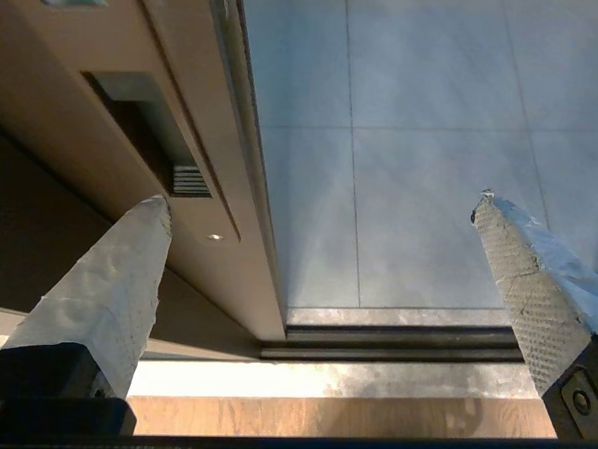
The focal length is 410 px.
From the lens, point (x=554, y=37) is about 4.8 ft away.
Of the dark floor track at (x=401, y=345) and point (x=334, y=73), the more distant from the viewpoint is point (x=334, y=73).
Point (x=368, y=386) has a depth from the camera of 3.5 ft.
